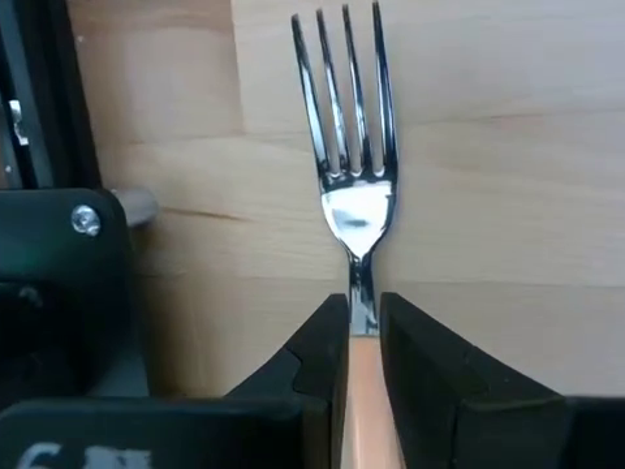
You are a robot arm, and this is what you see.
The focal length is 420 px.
I need to know which of the point at 401,143 and the point at 205,198 is farther from the camera.
Answer: The point at 205,198.
How far into the scene is the point at 376,128, counting from the camera? In centimeters, please.
Answer: ~11.8 cm.
How far from the camera would you say the point at 430,206 is? In centimeters, please.
Answer: ~12.0 cm.
